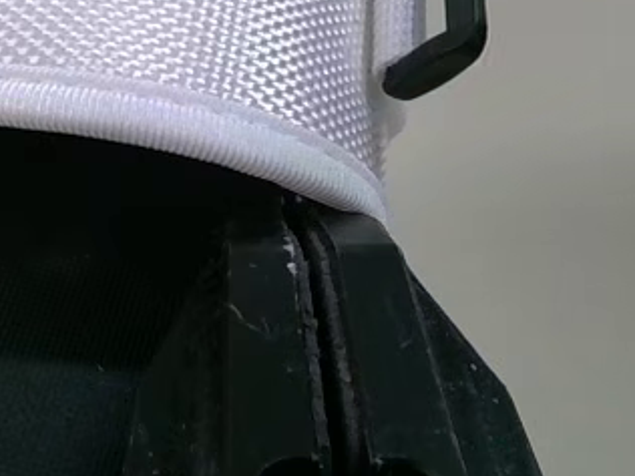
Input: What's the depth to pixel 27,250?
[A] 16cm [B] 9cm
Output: [B] 9cm
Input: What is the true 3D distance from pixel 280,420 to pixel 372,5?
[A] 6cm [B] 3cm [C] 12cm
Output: [A] 6cm
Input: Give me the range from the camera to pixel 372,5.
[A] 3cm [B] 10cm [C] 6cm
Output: [B] 10cm
